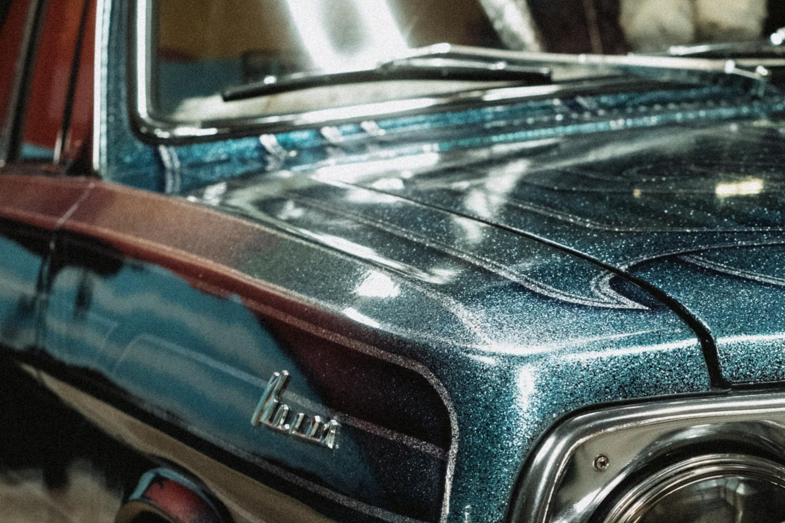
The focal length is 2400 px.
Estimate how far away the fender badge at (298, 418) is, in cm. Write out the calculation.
Edge pixels: (258, 401), (340, 425)
Actual span ≈ 6.0 cm
Apparent span = √((340 − 258)² + (425 − 401)²) = 85 px
Distance = focal length × actual span ÷ apparent span = 2400 × 6.0 ÷ 85 = 169.4 cm
